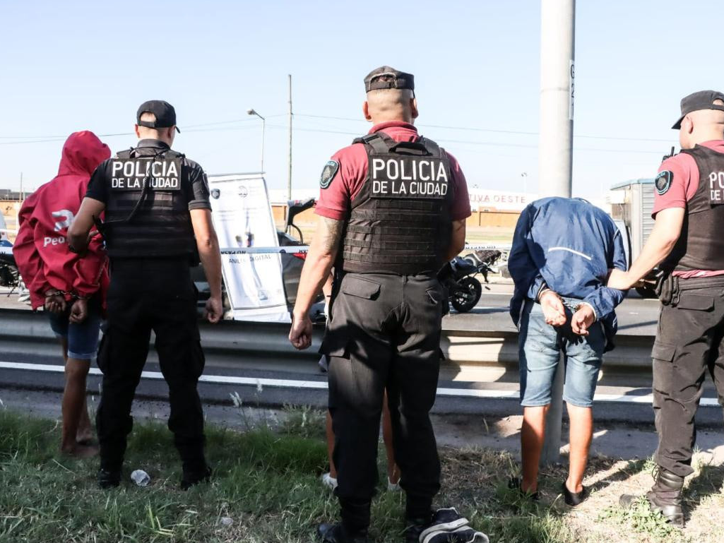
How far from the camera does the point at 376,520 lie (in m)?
3.01

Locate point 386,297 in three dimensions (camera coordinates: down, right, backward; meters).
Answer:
(0.11, 0.10, -2.72)

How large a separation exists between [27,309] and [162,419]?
2041mm

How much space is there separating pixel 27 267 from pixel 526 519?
3.05 meters

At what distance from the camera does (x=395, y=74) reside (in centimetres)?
282

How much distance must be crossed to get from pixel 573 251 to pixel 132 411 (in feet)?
10.9

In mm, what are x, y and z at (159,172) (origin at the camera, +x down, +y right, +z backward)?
(-487, -995, -3304)

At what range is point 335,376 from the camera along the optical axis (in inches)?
110

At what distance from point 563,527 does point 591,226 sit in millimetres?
1388

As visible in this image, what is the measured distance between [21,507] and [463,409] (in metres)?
2.90

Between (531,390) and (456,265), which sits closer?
(531,390)

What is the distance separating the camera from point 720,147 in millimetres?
3102

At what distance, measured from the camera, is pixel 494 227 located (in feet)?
196

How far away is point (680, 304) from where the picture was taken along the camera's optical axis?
3.09 m

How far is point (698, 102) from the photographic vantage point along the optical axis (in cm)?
313

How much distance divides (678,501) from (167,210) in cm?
279

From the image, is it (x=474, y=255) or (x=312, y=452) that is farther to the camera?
(x=474, y=255)

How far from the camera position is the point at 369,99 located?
114 inches

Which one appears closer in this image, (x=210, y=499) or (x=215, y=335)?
(x=210, y=499)

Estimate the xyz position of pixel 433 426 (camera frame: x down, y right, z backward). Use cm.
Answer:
(107, 50, -462)

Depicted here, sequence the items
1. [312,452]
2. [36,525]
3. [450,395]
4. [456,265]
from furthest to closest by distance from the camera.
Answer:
1. [456,265]
2. [450,395]
3. [312,452]
4. [36,525]

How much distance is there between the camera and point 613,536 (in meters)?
2.92

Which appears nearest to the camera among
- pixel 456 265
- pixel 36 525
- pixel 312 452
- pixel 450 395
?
pixel 36 525
